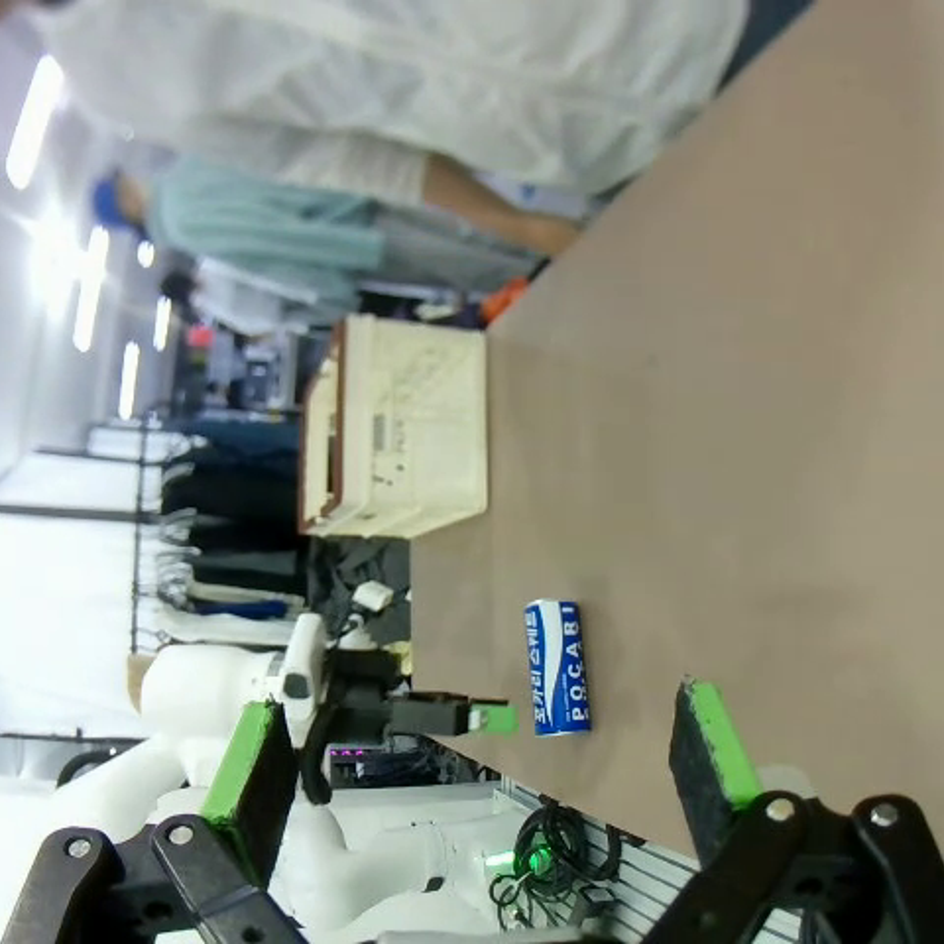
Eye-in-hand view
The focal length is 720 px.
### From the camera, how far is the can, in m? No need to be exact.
0.66 m.

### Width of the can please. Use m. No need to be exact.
0.05 m.

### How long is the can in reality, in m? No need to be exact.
0.13 m.

